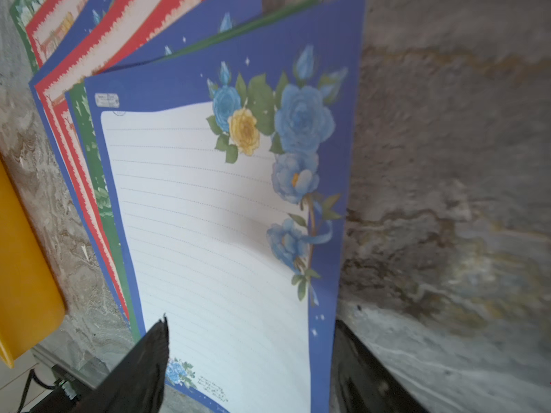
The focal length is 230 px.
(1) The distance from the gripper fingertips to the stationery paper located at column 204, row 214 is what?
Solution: 2.6 in.
